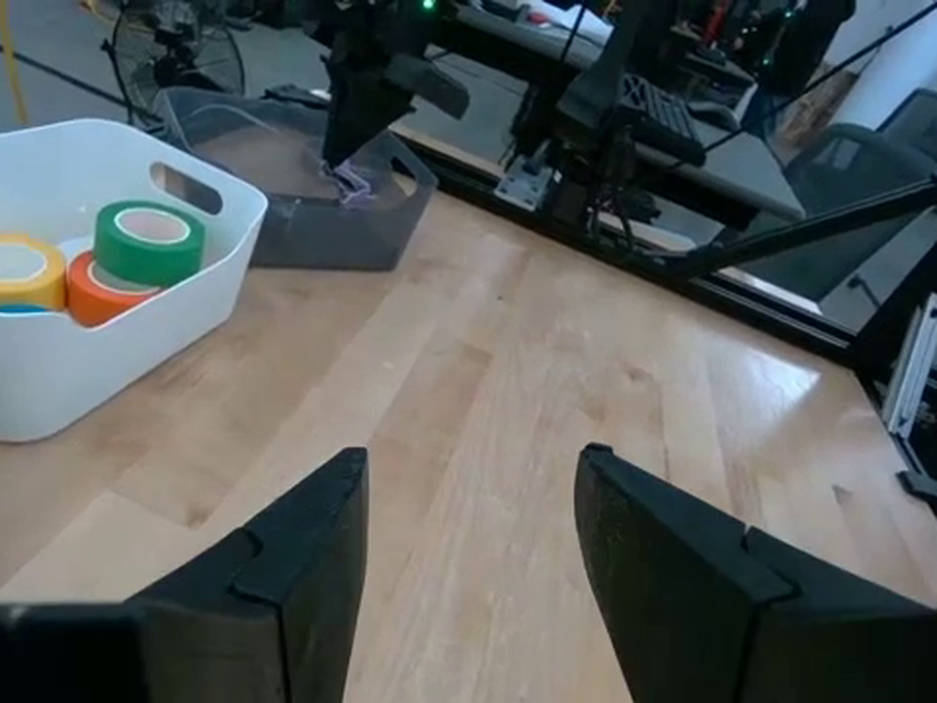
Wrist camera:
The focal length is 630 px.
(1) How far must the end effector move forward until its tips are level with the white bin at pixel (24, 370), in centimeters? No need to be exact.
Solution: 15 centimetres
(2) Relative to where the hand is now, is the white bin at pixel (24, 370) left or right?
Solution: Left
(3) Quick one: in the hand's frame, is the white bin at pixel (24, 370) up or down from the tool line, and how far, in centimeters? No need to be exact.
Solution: Down 4 centimetres
